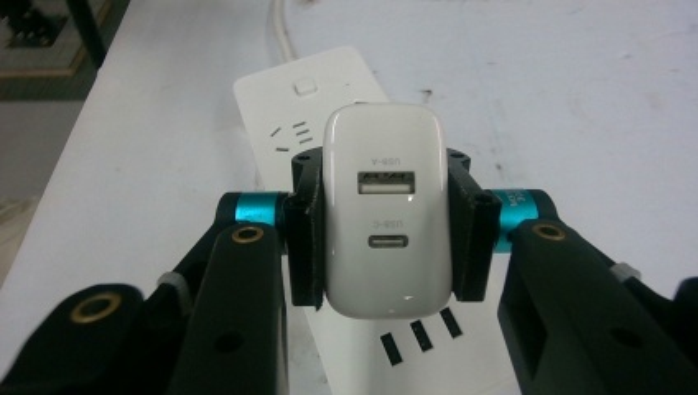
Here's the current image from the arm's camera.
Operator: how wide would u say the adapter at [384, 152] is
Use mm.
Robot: 33 mm wide.
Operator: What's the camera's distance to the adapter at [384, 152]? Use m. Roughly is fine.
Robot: Maybe 0.10 m.
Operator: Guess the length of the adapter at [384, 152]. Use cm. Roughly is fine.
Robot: around 6 cm
